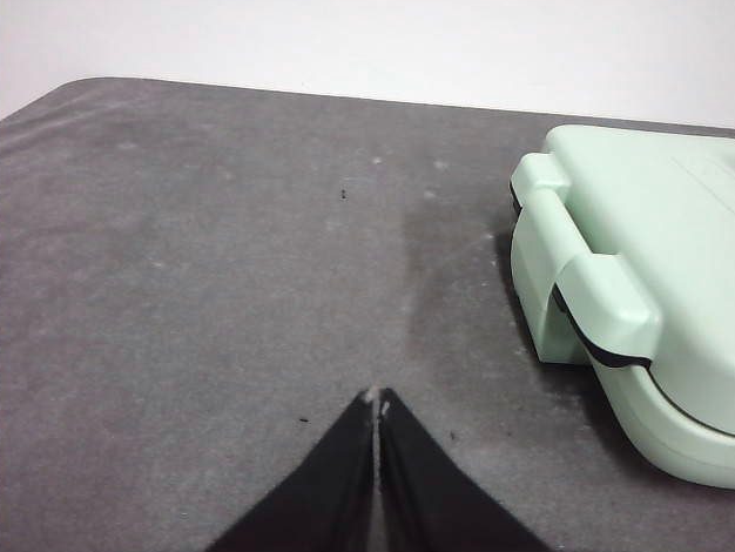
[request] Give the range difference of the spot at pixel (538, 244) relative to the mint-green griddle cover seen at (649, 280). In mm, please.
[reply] ~67 mm
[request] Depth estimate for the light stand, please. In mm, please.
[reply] I don't see a light stand.
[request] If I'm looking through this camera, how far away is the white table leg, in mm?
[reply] This image doesn't seem to have a white table leg in it.
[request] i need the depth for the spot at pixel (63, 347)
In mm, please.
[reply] ~287 mm
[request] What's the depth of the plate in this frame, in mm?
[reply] I don't see the plate anywhere in the frame.
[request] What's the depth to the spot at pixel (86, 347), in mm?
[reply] ~288 mm
